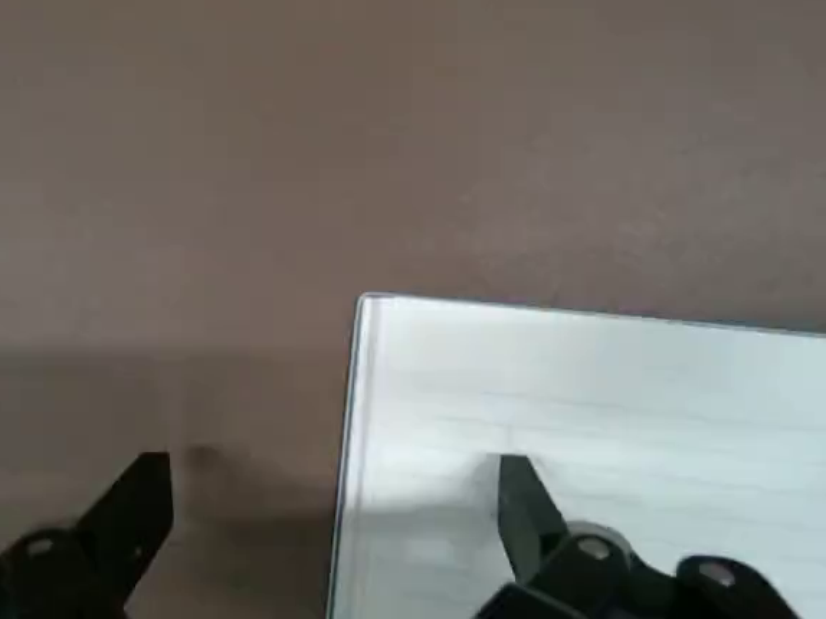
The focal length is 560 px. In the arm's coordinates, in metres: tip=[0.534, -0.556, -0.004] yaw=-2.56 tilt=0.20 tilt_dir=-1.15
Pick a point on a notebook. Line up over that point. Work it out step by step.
Notebook: at (671, 432)
Going straight down, the gripper lands at: (338, 462)
Error right in the picture ≈ 0.088 m
Error up in the picture ≈ 0.010 m
Picture right, in the arm's axes = (cos(yaw), sin(yaw)) = (cos(-2.56), sin(-2.56)) = (-0.836, -0.549)
Picture up, in the arm's axes = (-sin(yaw), cos(yaw)) = (0.549, -0.836)
Move = error right × picture right + error up × picture up = 0.088 × (-0.836, -0.549) + 0.010 × (0.549, -0.836) = (-0.068, -0.057) m
New position = tip + move = (0.534, -0.556) + (-0.068, -0.057) = (0.466, -0.613) m
Distance to move = √((-0.068)² + (-0.057)²) = 0.089 m
Lined up to begin with (within 0.02 m)? 0.089 ≥ 0.02, so no
